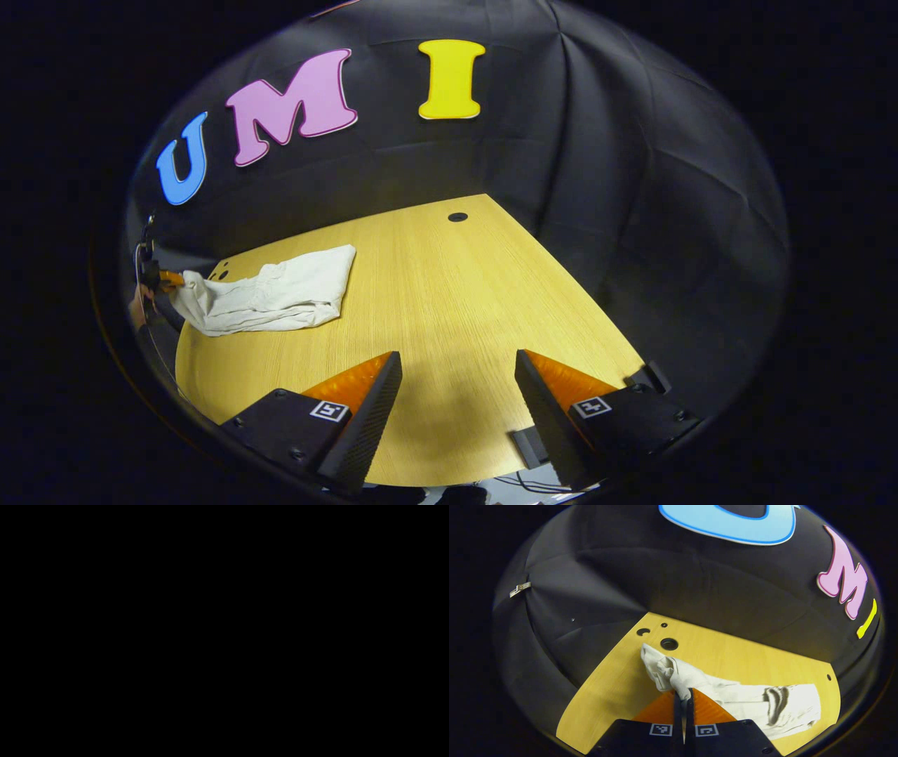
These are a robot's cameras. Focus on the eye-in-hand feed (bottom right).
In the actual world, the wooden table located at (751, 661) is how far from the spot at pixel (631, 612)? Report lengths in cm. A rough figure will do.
Approximately 48 cm.
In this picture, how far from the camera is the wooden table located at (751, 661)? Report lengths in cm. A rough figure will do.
That's 35 cm.
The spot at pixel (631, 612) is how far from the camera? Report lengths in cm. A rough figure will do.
It's 49 cm away.
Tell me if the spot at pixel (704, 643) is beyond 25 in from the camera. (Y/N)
N.
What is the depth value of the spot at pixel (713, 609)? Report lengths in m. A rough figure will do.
About 0.37 m from the camera.
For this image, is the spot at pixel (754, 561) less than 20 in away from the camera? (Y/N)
Y.
